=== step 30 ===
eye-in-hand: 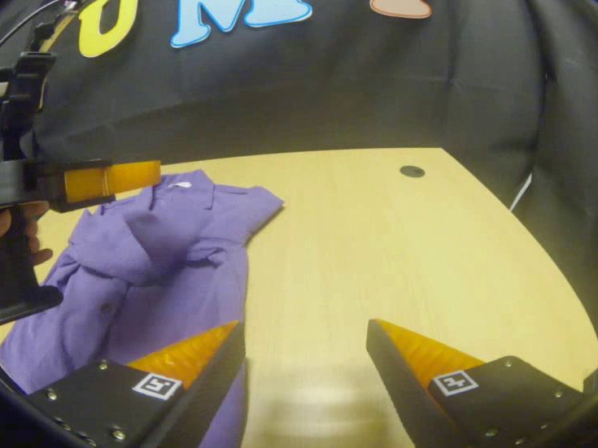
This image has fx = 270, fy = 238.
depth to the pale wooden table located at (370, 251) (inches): 12.2
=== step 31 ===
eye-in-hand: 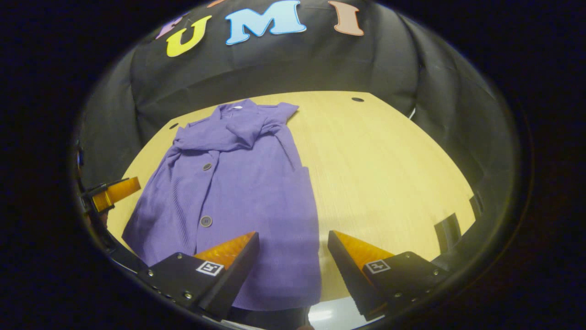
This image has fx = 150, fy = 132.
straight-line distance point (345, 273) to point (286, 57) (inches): 28.7
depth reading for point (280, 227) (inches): 6.9
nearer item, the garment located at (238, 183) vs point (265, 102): garment located at (238, 183)
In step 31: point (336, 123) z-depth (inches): 14.2
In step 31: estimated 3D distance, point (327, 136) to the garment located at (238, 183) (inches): 8.6
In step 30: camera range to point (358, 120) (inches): 22.0
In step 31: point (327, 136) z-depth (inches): 12.6
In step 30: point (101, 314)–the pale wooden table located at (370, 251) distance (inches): 13.8
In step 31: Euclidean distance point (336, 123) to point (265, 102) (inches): 12.6
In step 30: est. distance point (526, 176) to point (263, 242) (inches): 28.2
